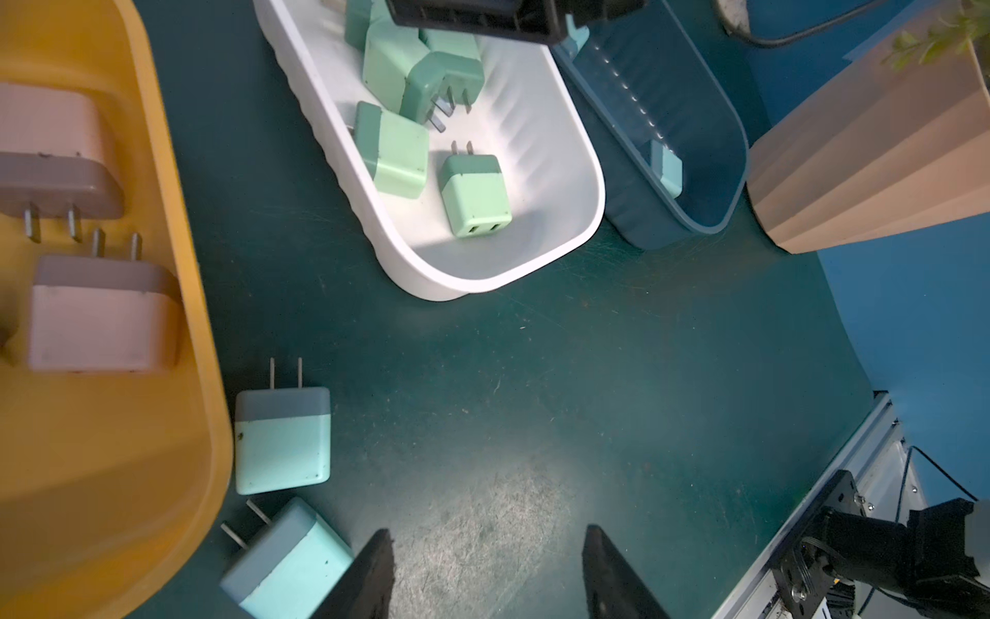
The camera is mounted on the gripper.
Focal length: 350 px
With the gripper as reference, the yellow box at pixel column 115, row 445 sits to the left.
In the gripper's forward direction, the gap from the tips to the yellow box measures 5 centimetres.
